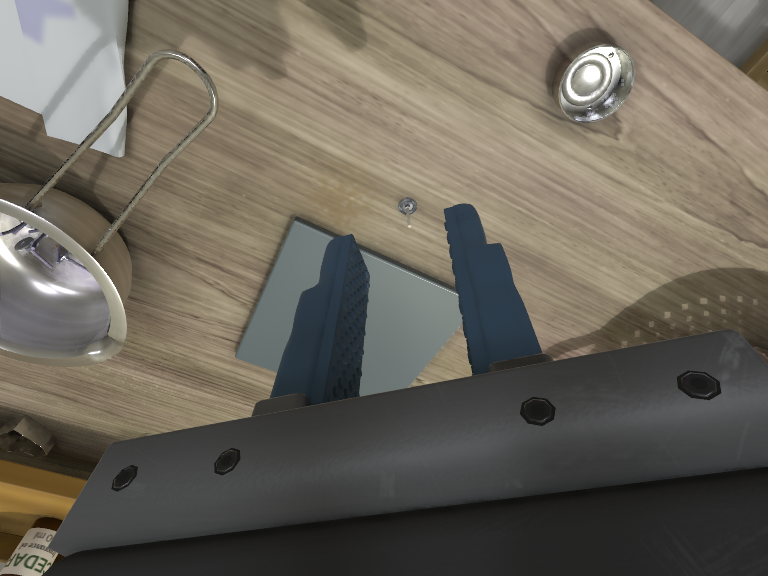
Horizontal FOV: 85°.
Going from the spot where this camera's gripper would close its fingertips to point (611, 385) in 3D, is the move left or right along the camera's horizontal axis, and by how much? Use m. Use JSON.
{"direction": "right", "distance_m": 0.025}

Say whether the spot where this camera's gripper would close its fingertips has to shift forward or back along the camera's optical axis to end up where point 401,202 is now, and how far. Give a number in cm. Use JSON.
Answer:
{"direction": "forward", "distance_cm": 12.4}

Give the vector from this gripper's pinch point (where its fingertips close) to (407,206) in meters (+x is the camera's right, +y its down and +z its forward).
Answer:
(0.008, -0.037, 0.122)

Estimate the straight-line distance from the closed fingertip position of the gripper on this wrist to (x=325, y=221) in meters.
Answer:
0.146

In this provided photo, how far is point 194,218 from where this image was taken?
0.289 metres

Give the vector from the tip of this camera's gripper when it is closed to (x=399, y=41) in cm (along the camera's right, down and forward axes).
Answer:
(0.1, -11.4, 6.9)

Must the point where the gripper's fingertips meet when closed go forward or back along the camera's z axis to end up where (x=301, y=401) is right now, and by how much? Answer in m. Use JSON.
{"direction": "back", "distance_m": 0.064}

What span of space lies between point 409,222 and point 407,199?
0.88 inches

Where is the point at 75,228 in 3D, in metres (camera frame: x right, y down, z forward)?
(-0.183, -0.035, 0.249)

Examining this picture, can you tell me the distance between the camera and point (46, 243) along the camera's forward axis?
29.9cm

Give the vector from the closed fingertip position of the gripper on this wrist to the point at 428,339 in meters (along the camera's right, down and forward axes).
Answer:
(0.029, 0.058, 0.188)

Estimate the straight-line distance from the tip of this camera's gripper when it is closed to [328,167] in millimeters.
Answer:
134

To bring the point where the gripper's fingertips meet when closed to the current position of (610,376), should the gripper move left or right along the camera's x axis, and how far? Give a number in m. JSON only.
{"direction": "right", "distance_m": 0.025}

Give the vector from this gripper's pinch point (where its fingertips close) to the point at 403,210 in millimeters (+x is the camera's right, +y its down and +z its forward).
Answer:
(5, -36, 127)

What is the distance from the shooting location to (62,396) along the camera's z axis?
1.344ft

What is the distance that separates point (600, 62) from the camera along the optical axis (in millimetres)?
226

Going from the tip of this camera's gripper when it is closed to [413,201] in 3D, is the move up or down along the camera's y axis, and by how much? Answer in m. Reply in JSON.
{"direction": "up", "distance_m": 0.041}

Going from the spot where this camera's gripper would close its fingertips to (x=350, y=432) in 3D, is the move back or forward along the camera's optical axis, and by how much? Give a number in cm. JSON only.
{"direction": "back", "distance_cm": 8.6}
